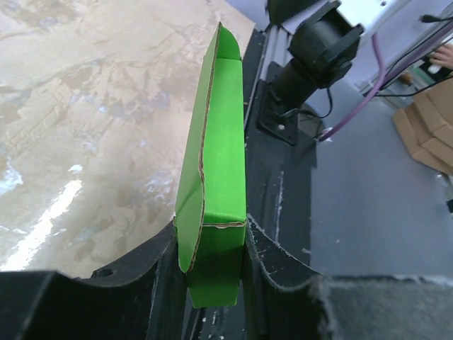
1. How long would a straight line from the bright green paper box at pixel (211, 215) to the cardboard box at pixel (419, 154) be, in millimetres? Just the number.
691
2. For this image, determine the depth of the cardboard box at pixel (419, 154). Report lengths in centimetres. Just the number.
62.4
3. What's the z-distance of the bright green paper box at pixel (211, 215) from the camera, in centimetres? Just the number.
9.2
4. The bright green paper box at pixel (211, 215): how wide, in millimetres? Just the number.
25
